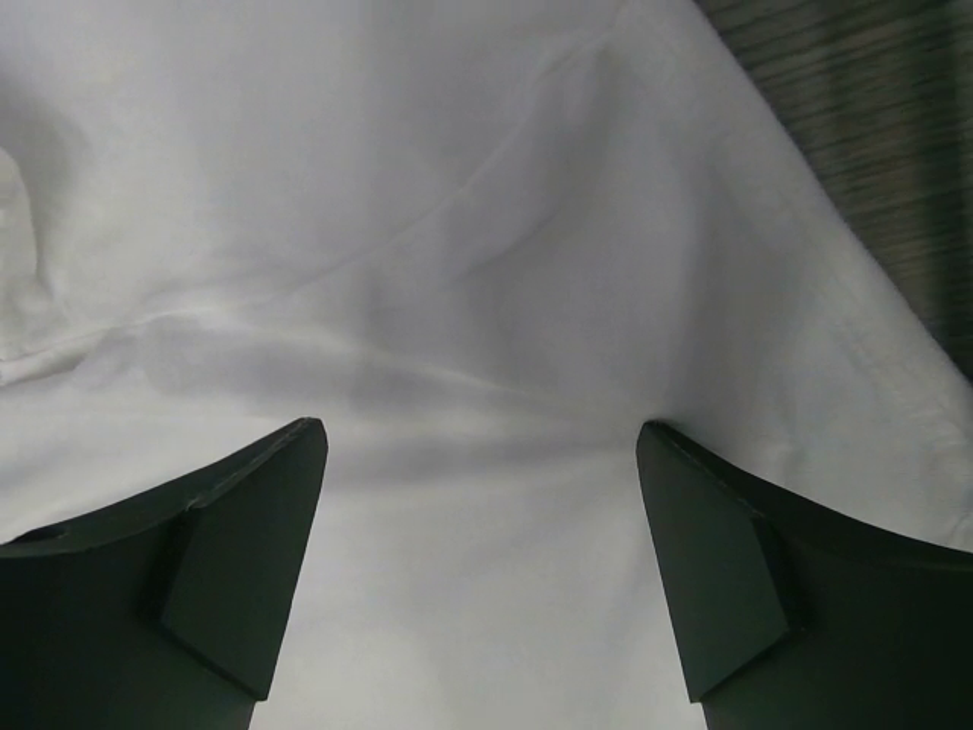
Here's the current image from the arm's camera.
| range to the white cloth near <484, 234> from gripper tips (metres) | 0.05 |
